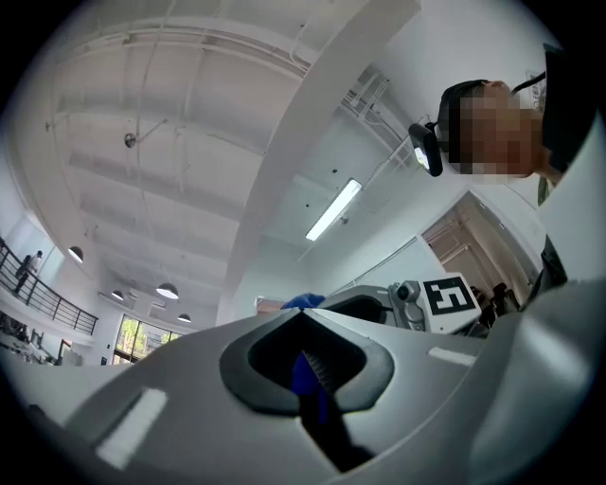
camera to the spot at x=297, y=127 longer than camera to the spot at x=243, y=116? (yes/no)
No.
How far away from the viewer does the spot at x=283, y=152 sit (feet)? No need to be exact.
2 ft.
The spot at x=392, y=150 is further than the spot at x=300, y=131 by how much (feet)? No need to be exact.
4 ft.
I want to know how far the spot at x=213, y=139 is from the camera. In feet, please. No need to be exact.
5 ft.
